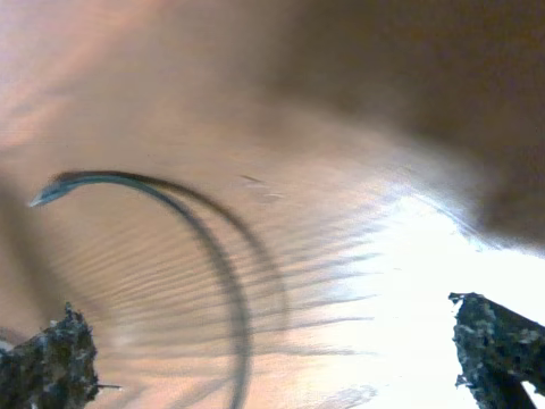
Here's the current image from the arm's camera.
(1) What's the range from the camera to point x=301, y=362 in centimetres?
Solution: Estimated at 17.3cm.
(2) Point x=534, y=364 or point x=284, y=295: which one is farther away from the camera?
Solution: My answer is point x=284, y=295.
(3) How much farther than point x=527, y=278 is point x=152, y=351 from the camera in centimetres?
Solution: Depth difference is 11.3cm.
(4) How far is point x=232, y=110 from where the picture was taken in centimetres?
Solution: Looks like 15.8cm.
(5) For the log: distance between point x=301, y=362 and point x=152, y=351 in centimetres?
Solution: About 10.9cm, straight-line.
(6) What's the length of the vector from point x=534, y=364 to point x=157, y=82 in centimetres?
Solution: They're about 17.3cm apart.
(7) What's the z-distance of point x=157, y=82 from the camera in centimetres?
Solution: 17.5cm.
